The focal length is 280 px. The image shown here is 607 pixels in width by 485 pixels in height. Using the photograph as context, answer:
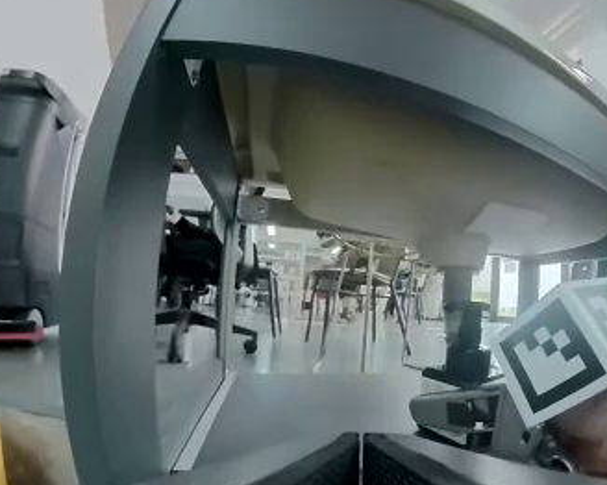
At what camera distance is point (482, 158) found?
184 millimetres

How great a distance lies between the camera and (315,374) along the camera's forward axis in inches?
16.50

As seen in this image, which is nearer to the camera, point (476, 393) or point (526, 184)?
point (476, 393)

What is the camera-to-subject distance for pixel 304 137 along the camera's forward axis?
23.1 cm

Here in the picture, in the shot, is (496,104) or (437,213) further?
(437,213)

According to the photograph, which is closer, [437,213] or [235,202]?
[437,213]

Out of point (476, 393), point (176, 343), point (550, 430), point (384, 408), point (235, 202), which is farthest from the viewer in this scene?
point (176, 343)

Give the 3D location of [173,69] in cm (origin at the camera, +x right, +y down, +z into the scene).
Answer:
(-7.3, -9.6, 14.4)

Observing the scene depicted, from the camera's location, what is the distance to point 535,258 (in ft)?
1.511

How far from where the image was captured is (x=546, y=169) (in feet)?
0.579

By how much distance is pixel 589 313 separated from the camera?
96 millimetres

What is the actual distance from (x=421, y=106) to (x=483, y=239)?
19.7 cm

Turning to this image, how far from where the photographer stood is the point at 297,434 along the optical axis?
22.9 cm

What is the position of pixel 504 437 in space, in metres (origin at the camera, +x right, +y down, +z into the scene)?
(0.129, 0.125, 0.124)

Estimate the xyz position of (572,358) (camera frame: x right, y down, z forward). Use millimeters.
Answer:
(137, 54, 94)

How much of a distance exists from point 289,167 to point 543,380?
0.278 meters

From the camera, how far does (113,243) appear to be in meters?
0.114

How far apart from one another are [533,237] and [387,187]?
0.213m

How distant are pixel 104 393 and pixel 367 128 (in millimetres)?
213

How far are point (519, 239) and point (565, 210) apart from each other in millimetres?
82

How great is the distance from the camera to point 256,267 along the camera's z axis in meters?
1.263

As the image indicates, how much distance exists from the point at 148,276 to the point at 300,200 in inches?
7.92

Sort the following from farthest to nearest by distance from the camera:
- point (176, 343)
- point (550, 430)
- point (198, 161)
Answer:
point (176, 343)
point (198, 161)
point (550, 430)
